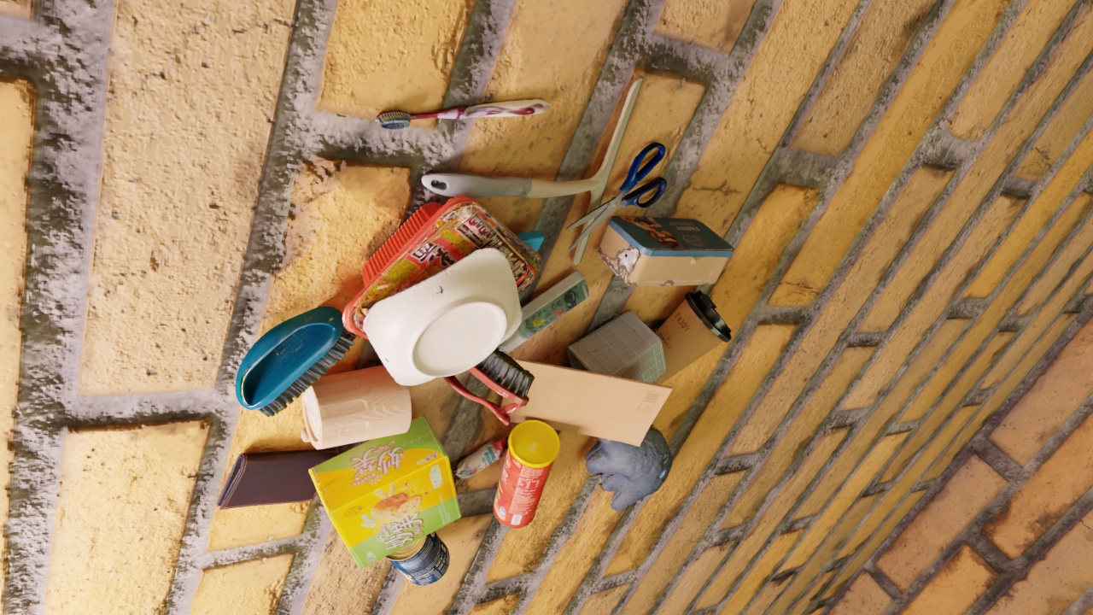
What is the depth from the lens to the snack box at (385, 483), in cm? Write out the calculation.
Edges: (329, 518), (448, 457)
Actual span parallel to the image plane ≈ 17.5 cm
Span in pixels = sqrt((448 - 329)^2 + (518 - 457)^2) = 134 px
Focal length ≈ 780 px
Depth = focal length * actual span / span in pixels = 780 * 17.5 / 134 = 101.9 cm
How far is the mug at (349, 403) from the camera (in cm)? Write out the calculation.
Edges: (302, 415), (410, 396)
Actual span parallel to the image plane ≈ 12.8 cm
Span in pixels = sqrt((410 - 302)^2 + (415 - 396)^2) = 110 px
Depth = focal length * actual span / span in pixels = 780 * 12.8 / 110 = 90.8 cm
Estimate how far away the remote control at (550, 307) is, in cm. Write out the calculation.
Edges: (500, 347), (587, 285)
Actual span parallel to the image plane ≈ 13.8 cm
Span in pixels = sqrt((587 - 500)^2 + (347 - 285)^2) = 107 px
Depth = focal length * actual span / span in pixels = 780 * 13.8 / 107 = 100.6 cm
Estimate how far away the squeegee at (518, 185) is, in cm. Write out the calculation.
Edges: (421, 180), (642, 80)
Actual span parallel to the image plane ≈ 26.5 cm
Span in pixels = sqrt((642 - 421)^2 + (180 - 80)^2) = 243 px
Depth = focal length * actual span / span in pixels = 780 * 26.5 / 243 = 85.1 cm
